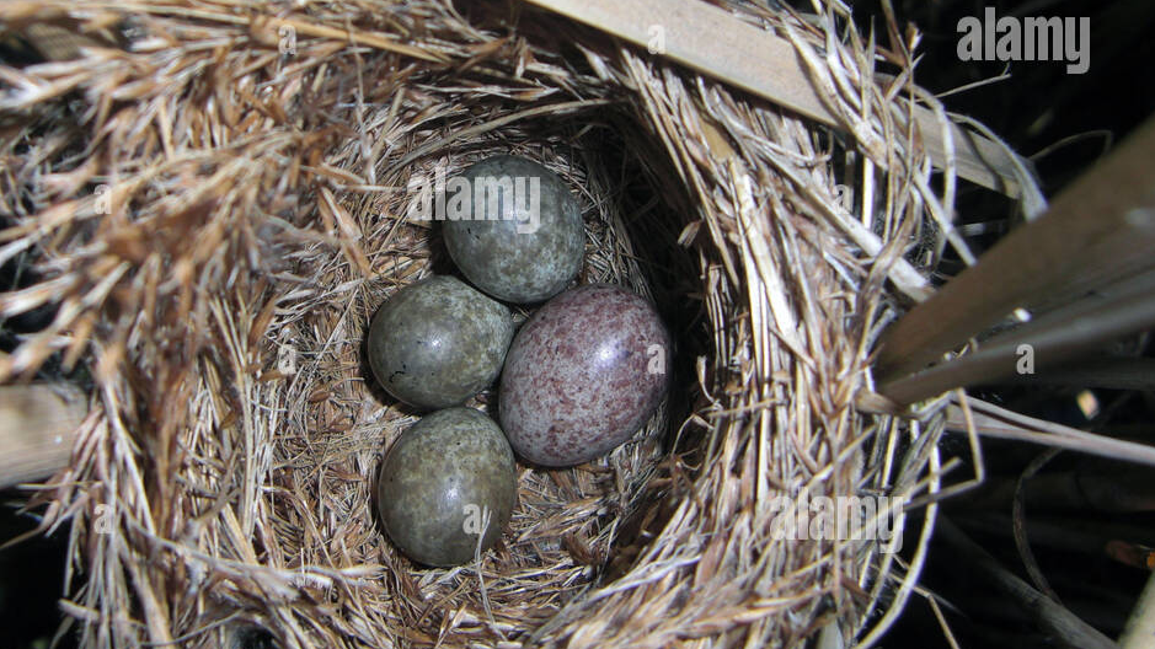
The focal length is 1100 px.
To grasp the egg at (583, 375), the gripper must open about 2cm.
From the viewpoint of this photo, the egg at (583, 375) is 12cm away.
